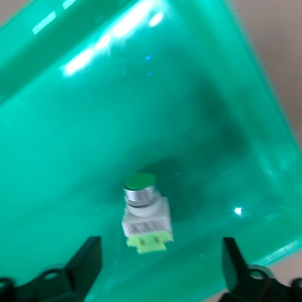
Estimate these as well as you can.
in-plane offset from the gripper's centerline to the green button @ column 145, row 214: 1.4cm left, 1.5cm up.
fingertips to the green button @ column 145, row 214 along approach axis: 2.1cm.
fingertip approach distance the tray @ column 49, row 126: 1.9cm.
